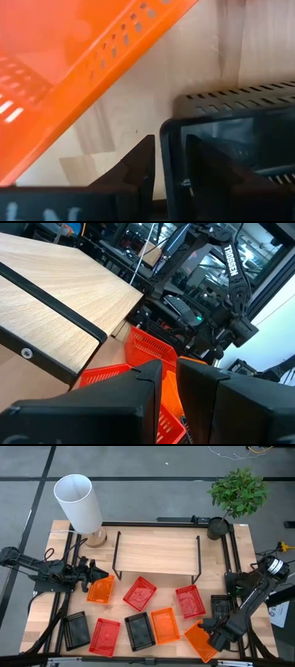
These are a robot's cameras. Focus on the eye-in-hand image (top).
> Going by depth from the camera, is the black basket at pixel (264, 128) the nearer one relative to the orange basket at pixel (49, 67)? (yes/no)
No.
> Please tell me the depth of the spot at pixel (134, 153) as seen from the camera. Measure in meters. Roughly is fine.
0.08 m.
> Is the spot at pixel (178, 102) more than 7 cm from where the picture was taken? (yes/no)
Yes.
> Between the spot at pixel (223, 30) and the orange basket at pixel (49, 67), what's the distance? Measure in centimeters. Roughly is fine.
11 cm.
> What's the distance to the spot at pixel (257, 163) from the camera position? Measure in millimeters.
160 mm.
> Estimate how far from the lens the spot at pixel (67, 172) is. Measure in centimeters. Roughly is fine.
17 cm.
